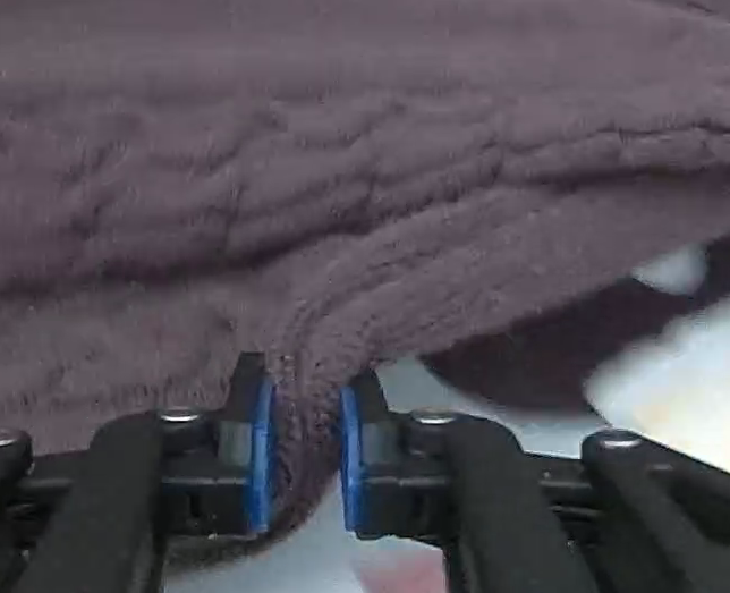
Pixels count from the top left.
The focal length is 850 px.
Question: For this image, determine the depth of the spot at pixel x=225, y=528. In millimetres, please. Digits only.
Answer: 97

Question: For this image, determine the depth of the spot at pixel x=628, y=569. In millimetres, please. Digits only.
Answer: 81

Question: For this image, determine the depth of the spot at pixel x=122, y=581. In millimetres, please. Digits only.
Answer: 69

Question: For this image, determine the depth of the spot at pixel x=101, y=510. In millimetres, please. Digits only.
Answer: 80

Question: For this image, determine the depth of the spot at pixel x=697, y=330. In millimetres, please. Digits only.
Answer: 332

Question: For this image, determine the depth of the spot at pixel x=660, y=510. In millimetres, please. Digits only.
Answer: 83

